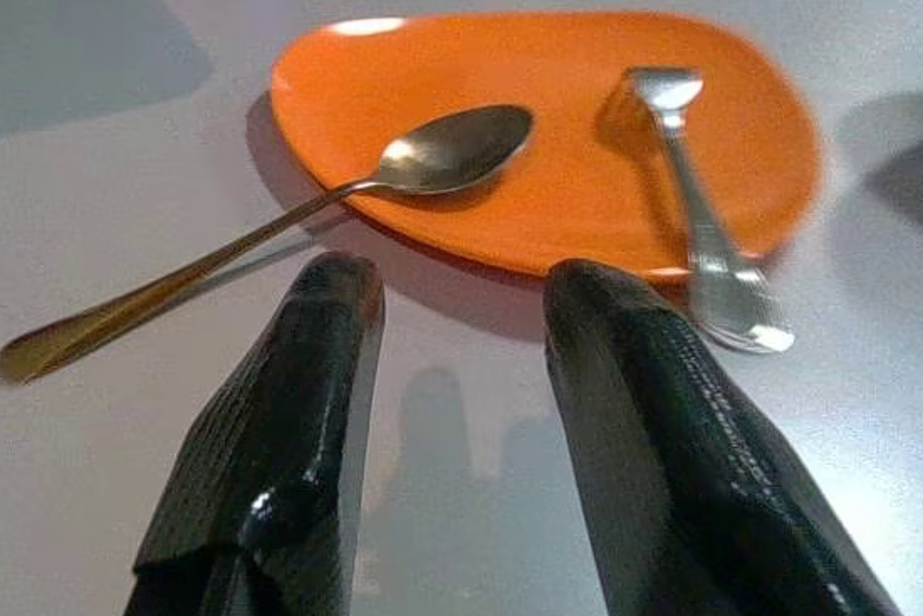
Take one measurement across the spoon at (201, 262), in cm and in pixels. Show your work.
Actual size ≈ 17.0 cm
Opposite edges: (1, 351), (531, 118)
Size in pixels = sqrt((531 - 1)^2 + (351 - 118)^2) = 579 px
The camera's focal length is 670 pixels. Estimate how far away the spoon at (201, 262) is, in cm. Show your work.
Depth = focal length * actual size / size in pixels = 670 * 17.0 / 579 = 19.7 cm
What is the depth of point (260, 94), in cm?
27.1
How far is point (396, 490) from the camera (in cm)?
14.2
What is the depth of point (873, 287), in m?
0.183
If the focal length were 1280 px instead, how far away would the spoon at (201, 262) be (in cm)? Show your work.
Depth = focal length * actual size / size in pixels = 1280 * 17.0 / 579 = 37.6 cm
